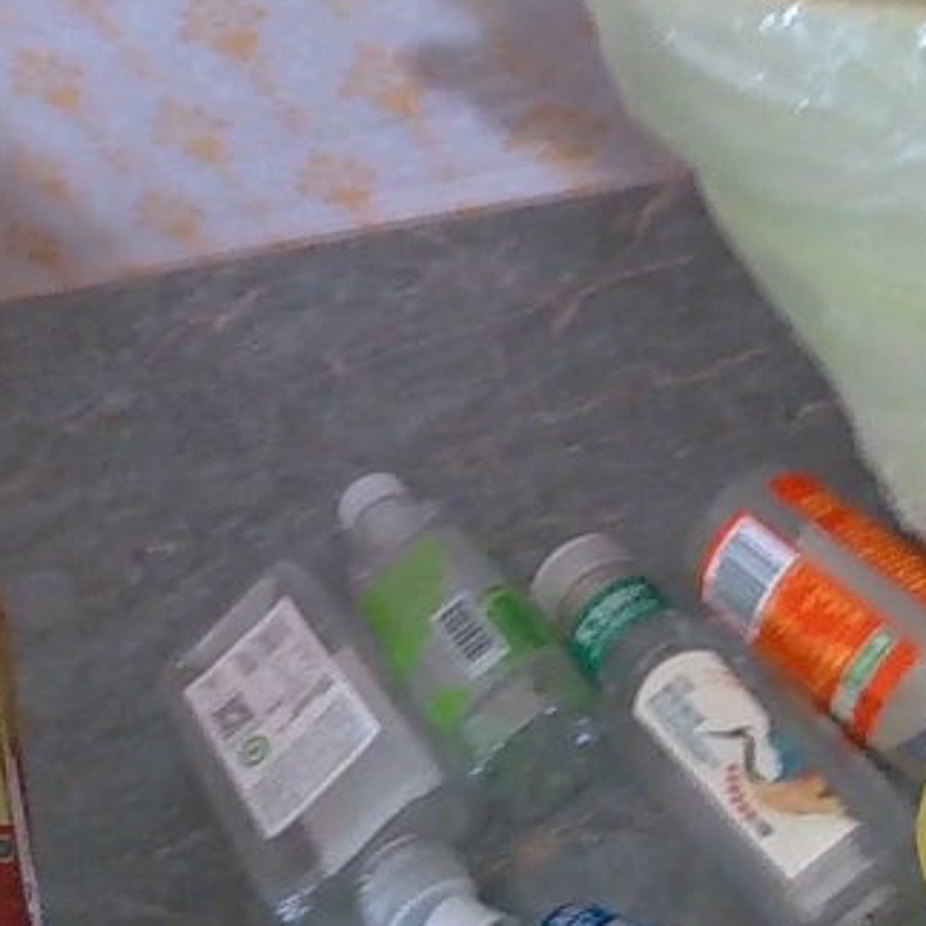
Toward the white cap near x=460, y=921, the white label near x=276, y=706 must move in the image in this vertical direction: down.
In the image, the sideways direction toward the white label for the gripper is left.
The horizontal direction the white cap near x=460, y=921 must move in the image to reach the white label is left.
